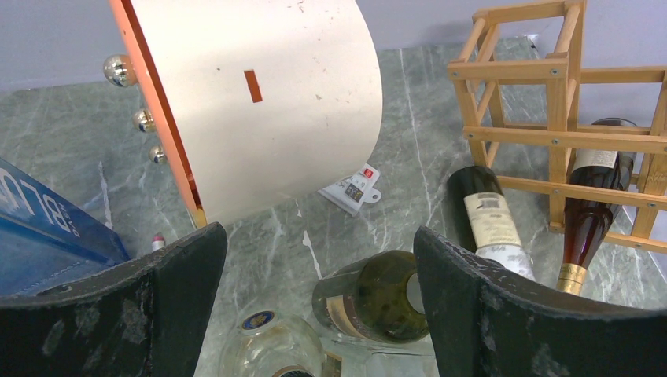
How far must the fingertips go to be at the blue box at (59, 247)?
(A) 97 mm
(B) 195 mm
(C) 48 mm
B
